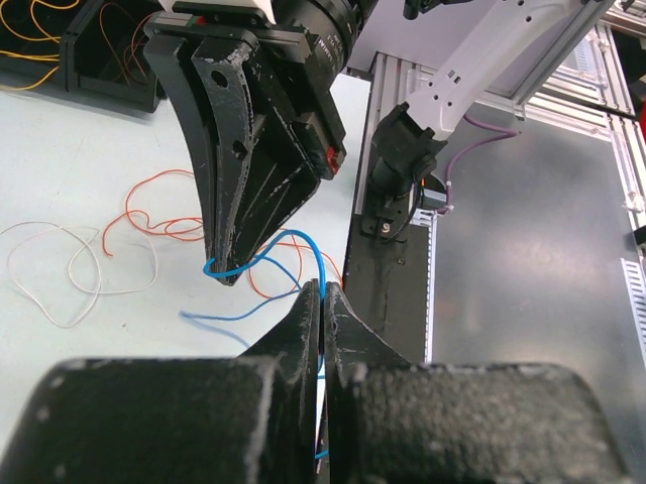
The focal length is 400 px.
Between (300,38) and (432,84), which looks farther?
(432,84)

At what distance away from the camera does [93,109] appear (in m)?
0.58

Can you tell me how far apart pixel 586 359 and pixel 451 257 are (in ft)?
0.79

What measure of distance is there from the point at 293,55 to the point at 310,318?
115 mm

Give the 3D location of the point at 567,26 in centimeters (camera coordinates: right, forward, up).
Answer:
(41.0, 66.4, 37.2)

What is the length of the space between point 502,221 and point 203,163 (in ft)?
1.89

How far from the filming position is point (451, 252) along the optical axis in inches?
23.70

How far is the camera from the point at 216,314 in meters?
0.49

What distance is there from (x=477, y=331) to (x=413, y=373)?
568mm

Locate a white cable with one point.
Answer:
[76,267]

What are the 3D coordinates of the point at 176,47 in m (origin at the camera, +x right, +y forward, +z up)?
(-0.063, 0.165, 0.083)

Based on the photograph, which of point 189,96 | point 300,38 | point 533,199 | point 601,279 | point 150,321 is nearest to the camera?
point 300,38

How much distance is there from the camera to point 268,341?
92mm

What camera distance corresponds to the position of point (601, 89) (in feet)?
2.94

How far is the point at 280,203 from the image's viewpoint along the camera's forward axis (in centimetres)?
22.9

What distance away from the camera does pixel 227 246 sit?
21.1 centimetres

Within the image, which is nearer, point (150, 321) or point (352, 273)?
point (150, 321)

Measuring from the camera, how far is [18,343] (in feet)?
1.41
